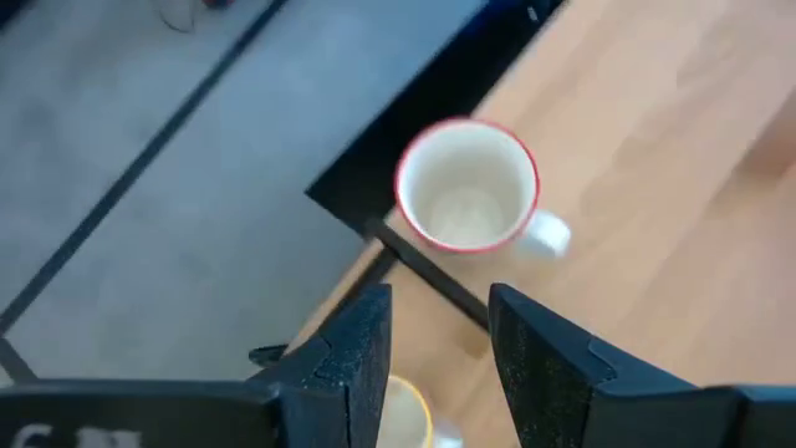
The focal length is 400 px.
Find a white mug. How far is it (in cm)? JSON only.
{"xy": [468, 173], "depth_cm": 25.7}
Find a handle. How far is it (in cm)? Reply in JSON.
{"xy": [549, 234], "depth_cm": 24.3}
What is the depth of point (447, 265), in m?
0.33
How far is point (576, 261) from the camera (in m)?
0.32
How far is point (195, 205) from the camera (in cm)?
145.7
